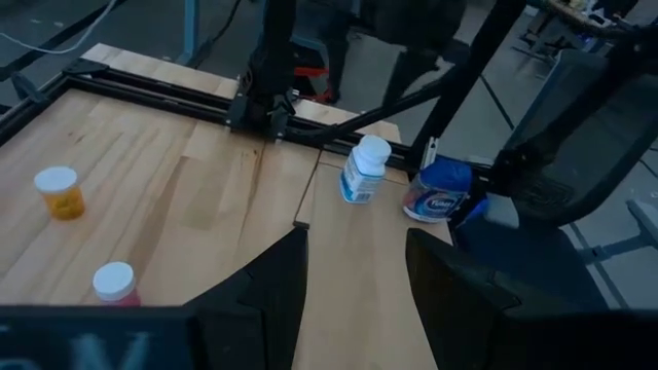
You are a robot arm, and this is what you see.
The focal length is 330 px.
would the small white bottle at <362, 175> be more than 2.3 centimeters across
yes
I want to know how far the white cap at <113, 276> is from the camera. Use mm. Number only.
365
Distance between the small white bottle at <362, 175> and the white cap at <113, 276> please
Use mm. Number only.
306
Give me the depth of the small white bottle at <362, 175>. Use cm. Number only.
41.5
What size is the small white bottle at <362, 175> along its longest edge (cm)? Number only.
9.2
